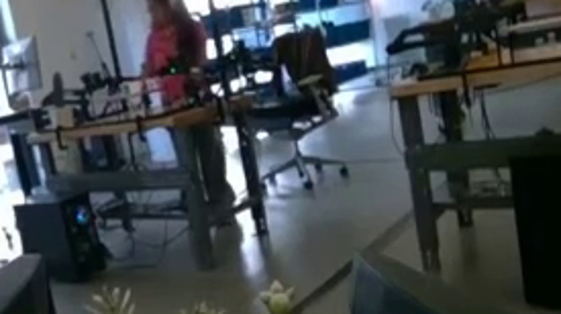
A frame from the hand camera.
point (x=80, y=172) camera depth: 345.4 centimeters
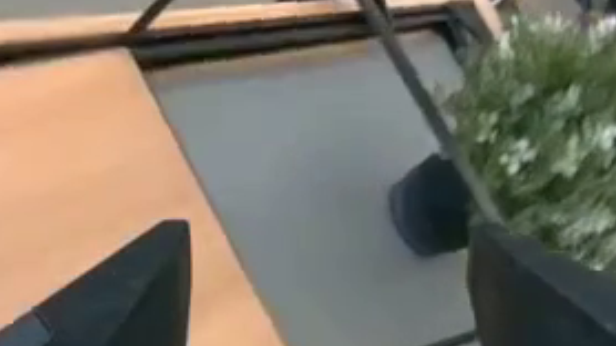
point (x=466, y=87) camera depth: 41.7 centimeters
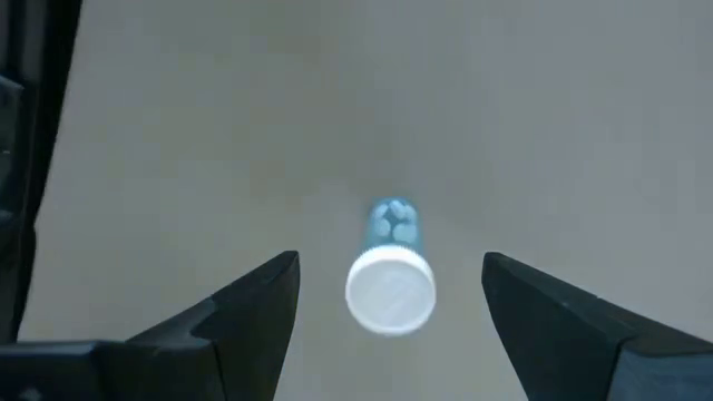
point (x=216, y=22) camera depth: 13.8 centimeters
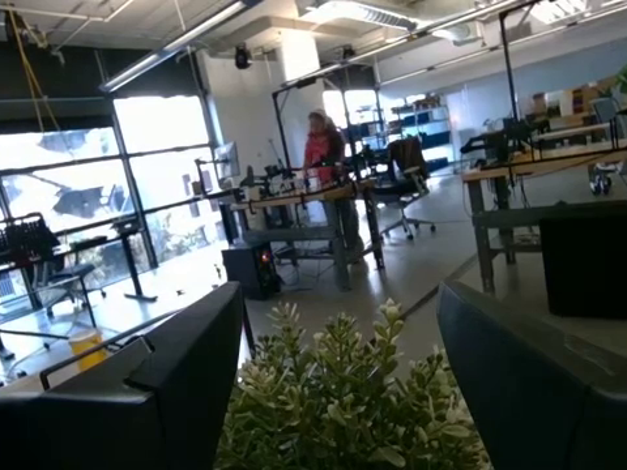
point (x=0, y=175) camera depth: 364.9 centimeters
